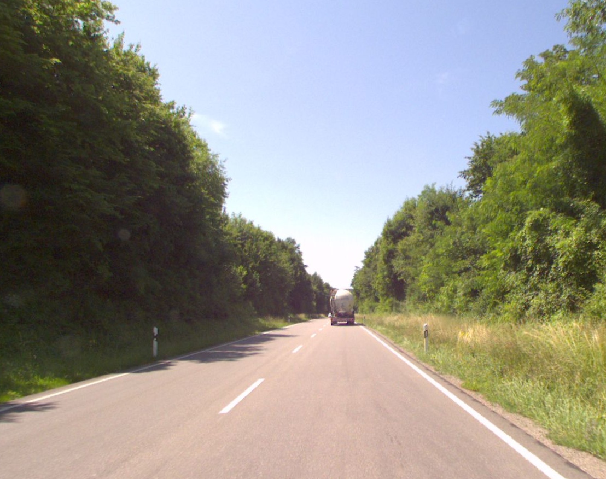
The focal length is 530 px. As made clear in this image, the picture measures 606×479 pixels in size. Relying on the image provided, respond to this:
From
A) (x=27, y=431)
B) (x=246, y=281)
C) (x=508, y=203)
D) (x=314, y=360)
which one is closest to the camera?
(x=27, y=431)

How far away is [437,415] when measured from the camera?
23.6ft

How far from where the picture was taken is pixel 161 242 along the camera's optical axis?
1197 inches

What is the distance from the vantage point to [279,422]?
7085 millimetres

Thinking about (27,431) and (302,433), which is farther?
(27,431)

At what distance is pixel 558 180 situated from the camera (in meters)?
19.0

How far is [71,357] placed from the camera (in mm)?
17943

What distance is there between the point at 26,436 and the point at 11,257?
15362mm

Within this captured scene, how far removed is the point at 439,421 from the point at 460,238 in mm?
22472

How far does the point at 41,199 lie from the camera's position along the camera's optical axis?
2002cm

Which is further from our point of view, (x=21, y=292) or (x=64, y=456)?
(x=21, y=292)

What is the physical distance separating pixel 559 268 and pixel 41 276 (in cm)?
1947

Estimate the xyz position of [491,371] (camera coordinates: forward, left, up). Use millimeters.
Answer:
(11375, -4265, -2928)

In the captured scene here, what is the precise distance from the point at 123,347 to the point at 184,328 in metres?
10.3

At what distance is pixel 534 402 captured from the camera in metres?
7.57

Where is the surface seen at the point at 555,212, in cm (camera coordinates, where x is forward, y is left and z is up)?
(1870, -910, 93)

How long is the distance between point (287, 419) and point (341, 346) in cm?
1496

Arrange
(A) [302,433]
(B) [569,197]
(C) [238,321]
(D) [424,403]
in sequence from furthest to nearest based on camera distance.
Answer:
(C) [238,321], (B) [569,197], (D) [424,403], (A) [302,433]

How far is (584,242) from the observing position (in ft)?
54.3

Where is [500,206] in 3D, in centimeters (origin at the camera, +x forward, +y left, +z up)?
(2267, -858, 133)

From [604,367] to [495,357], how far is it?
12.9 ft

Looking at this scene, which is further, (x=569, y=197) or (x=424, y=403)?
(x=569, y=197)

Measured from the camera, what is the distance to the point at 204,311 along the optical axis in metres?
40.8
